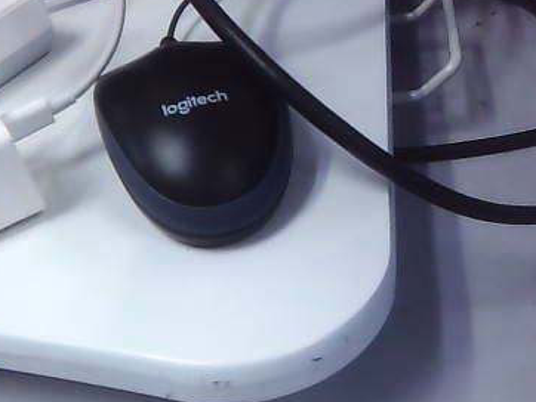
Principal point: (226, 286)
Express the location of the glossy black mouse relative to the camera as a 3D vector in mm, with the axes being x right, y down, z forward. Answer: (-9, -45, 196)
